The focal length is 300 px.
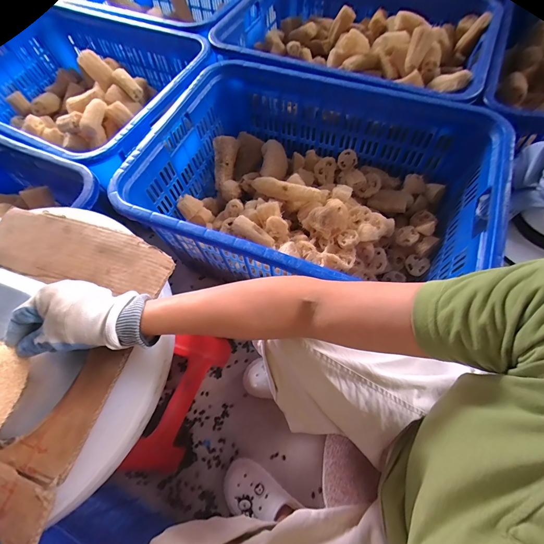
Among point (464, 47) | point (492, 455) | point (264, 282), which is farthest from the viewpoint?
point (464, 47)

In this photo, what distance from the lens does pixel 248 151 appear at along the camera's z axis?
979mm

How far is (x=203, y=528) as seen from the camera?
36.1cm

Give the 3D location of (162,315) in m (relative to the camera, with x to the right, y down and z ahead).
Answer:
(-0.122, 0.048, 0.329)

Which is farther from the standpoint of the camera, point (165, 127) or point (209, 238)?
point (165, 127)

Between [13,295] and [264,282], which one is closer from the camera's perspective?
[264,282]

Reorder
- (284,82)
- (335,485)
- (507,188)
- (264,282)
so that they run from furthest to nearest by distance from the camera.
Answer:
(284,82) > (507,188) > (335,485) > (264,282)

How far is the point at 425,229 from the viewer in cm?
79.6

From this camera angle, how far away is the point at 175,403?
28.14 inches

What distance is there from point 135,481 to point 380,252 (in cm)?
87.9

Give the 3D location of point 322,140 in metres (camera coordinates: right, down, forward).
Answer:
(0.164, -0.428, 0.963)

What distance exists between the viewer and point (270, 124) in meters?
0.985

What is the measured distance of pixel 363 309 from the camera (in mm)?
281

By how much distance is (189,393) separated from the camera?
74.5 centimetres

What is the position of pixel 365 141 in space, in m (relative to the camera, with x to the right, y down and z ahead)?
(0.279, -0.388, 0.881)

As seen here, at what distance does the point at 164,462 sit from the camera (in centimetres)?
67.9

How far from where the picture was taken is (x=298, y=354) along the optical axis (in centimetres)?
37.3

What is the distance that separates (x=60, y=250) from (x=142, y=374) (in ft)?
0.795

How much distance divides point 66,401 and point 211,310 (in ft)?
0.718

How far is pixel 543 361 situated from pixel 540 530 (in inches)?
4.04

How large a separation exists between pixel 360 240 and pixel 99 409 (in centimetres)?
64.4

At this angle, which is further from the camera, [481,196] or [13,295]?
[481,196]

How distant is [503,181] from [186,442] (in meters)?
0.986
